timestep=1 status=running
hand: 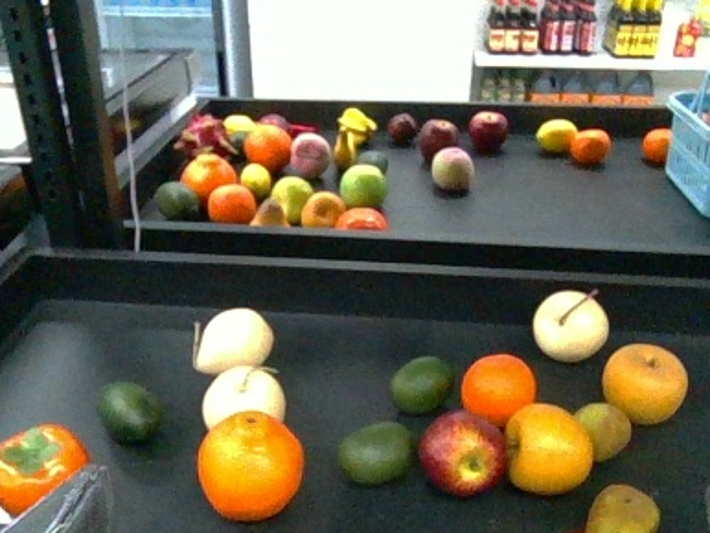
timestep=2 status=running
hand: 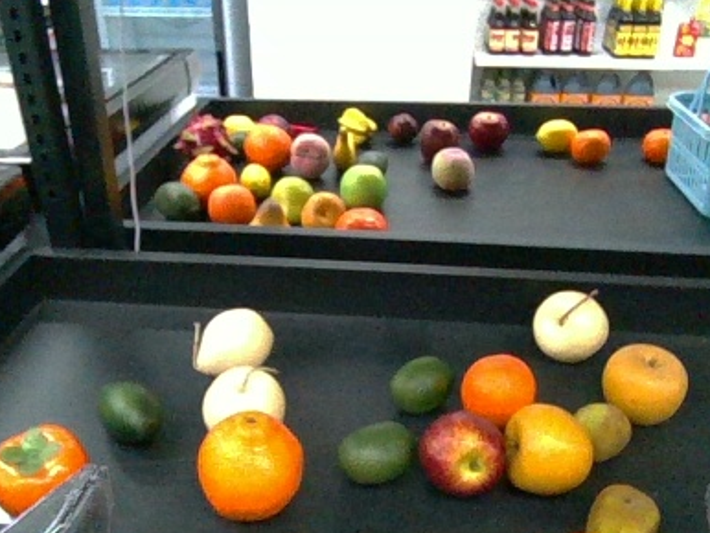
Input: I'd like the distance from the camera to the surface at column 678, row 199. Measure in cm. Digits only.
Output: 146.5
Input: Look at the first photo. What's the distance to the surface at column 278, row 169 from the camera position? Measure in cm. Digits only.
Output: 152.5
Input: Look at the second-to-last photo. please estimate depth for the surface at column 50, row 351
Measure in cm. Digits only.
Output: 92.0
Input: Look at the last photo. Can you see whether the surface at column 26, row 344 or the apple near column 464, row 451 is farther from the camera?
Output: surface at column 26, row 344
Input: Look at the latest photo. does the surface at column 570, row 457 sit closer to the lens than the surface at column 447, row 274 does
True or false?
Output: true
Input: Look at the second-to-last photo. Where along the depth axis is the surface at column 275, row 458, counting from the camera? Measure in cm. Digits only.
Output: 63.4
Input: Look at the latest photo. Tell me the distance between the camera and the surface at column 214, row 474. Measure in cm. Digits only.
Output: 63.1
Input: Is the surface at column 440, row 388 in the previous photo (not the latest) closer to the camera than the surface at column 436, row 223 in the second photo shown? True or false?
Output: true
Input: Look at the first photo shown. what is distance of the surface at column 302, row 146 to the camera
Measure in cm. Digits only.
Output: 150.7
